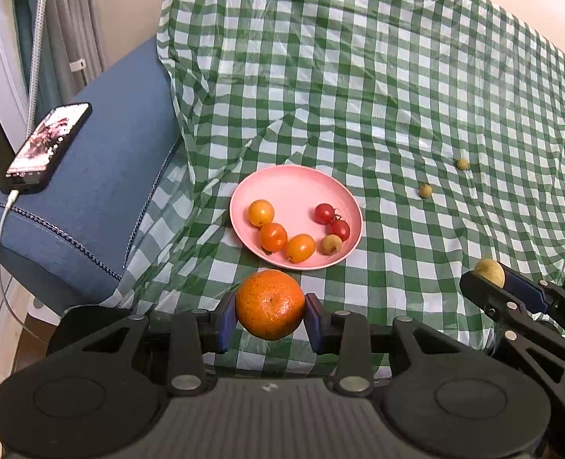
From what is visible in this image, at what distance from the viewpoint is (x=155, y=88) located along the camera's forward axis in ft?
1.27

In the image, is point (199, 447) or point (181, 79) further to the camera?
point (181, 79)

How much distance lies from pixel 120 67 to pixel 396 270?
58.7 cm

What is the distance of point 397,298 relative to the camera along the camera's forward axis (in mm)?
369

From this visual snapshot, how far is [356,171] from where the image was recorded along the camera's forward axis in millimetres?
529

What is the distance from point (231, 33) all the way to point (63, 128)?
0.45m

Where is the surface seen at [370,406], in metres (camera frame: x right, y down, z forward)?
(0.019, 0.038, 0.051)

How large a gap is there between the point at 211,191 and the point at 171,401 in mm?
407

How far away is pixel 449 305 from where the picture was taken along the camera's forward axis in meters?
0.36

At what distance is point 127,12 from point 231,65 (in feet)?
1.83

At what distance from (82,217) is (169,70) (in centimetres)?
31.7

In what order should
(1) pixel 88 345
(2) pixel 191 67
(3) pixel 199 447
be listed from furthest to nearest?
(2) pixel 191 67 → (1) pixel 88 345 → (3) pixel 199 447

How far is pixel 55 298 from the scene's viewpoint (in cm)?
24.8

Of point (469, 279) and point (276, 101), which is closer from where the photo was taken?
point (469, 279)

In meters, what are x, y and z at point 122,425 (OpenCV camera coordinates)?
(-0.031, 0.038, 0.039)

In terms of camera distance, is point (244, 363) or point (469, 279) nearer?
point (469, 279)

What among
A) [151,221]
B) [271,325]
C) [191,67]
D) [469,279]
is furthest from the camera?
[191,67]

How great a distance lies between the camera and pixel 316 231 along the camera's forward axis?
1.396ft

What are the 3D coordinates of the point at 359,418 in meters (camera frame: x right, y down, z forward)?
(0.016, 0.038, 0.048)

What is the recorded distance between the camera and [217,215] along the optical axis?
41.2cm

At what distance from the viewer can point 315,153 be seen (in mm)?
543

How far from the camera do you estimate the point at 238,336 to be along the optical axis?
32.7cm

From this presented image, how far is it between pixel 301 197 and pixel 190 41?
423 millimetres
